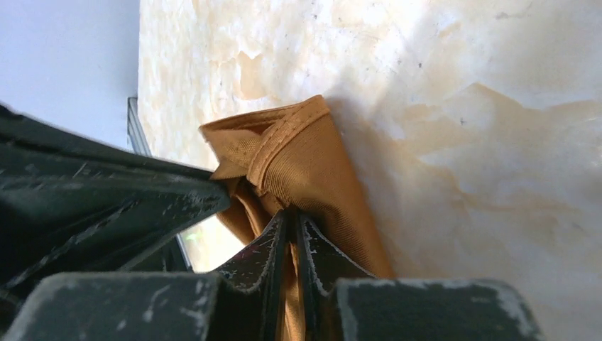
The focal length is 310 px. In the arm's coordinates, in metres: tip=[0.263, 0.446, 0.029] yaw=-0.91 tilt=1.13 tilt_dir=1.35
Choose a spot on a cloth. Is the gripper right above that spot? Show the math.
Cloth: pixel (285, 167)
Spot straight below the gripper: (293, 214)
Gap right in the image ≈ 0.022 m (measured in the arm's xy plane; from this camera angle, the point appears left of the landing spot)
Gap up in the image ≈ 0.026 m
Image right, in the arm's axes = (cos(yaw), sin(yaw)) = (cos(-0.91), sin(-0.91)) = (0.614, -0.790)
Image up, in the arm's axes = (-sin(yaw), cos(yaw)) = (0.790, 0.614)
Move = gap right × image right + gap up × image up = 0.022 × (0.614, -0.790) + 0.026 × (0.790, 0.614) = (0.034, -0.001) m
Target = tip + move = (0.263, 0.446) + (0.034, -0.001) = (0.297, 0.445) m
Length of the move = √(0.034² + (-0.001)²) = 0.034 m
Lined up (within 0.02 m)? 0.034 ≥ 0.02, so no
